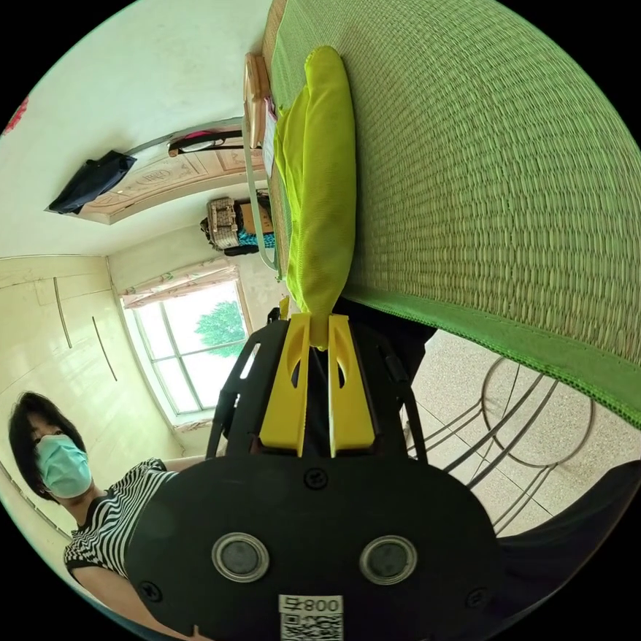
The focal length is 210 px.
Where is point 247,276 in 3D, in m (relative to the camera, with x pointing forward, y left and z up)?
(3.513, 1.317, 0.791)

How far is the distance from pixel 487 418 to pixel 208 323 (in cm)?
425.9

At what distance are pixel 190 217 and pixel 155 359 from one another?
119.00 inches

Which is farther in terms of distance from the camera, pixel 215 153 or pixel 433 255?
pixel 215 153

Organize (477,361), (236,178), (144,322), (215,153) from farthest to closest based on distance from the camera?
(144,322), (236,178), (215,153), (477,361)

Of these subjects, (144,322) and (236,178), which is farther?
(144,322)

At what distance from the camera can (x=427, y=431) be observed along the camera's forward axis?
138.0cm

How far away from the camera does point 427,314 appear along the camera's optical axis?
186mm

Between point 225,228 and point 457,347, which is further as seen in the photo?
point 225,228

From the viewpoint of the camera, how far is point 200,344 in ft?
12.414

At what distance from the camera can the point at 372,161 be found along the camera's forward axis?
213mm

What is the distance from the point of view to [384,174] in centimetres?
20.1

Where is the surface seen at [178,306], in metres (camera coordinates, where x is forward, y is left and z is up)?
(3.400, 2.726, 0.259)

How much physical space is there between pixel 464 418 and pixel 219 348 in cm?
418.3

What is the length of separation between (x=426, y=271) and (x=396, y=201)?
0.087 m

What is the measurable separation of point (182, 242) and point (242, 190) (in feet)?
5.302

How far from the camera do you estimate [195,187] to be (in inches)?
74.35

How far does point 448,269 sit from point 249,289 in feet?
12.347

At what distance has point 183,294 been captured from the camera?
320.0 centimetres

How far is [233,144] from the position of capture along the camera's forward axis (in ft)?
3.762

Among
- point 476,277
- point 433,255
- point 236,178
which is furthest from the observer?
point 236,178

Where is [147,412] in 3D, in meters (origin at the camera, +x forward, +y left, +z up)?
(3.124, 3.620, -1.913)

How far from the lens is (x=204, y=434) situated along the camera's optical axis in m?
3.916
